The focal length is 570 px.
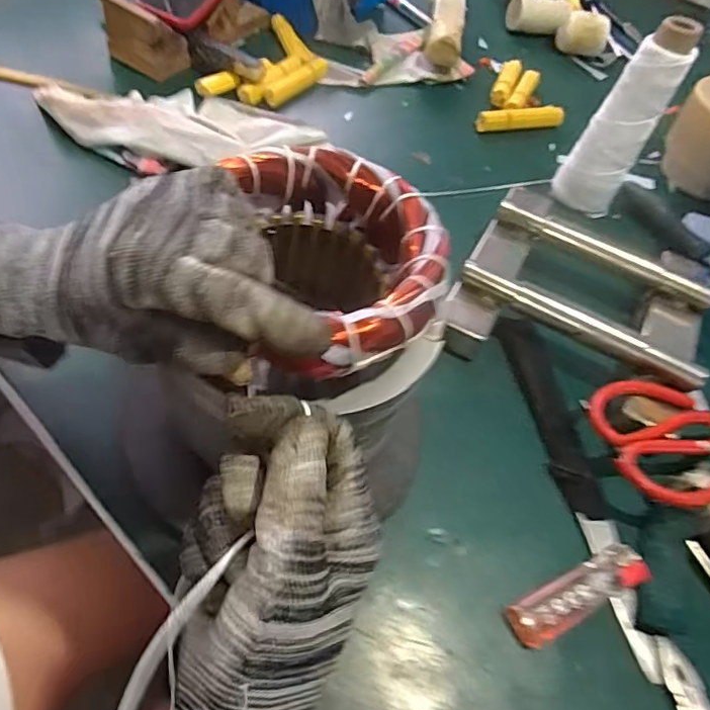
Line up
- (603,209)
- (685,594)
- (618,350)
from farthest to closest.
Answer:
(603,209) > (618,350) > (685,594)

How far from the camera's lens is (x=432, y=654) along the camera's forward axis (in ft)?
1.09

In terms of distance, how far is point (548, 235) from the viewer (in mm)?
507

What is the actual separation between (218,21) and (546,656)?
2.180 feet

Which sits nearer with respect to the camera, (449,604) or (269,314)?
(269,314)

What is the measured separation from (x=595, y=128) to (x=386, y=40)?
30.4 centimetres

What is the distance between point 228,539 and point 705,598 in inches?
12.06

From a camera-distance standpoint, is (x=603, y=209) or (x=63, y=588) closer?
(x=63, y=588)

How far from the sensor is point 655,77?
491mm

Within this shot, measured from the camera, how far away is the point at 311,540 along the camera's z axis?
0.622ft

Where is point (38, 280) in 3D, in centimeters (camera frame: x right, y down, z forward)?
(-13.8, -3.2, 23.2)

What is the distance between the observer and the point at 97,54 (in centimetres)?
67.7

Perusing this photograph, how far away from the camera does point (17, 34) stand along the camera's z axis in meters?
0.63

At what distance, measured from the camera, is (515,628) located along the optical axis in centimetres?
34.6

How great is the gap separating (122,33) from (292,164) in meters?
0.41

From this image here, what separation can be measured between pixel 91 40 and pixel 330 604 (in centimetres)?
75.0

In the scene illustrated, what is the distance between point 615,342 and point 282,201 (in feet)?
0.89

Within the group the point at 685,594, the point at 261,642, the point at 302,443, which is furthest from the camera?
the point at 685,594

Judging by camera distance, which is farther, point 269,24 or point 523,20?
point 523,20

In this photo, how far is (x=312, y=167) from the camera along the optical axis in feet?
0.97

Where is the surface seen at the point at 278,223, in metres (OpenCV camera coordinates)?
(-0.043, -0.074, 0.311)

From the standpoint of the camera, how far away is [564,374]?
0.47 meters

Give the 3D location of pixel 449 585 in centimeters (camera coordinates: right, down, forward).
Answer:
(5.3, 13.4, 35.6)
